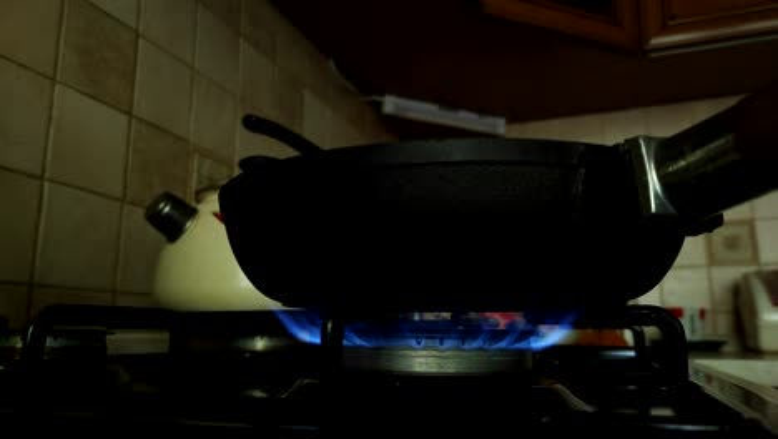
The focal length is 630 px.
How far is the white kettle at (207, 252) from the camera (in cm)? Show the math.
Edge pixels: (147, 206), (286, 307)
Real size ≈ 16.8 cm
Apparent size = √((286 - 147)² + (307 - 206)²) = 172 px
Depth = focal length · real size / apparent size = 630 · 16.8 / 172 = 61.5 cm
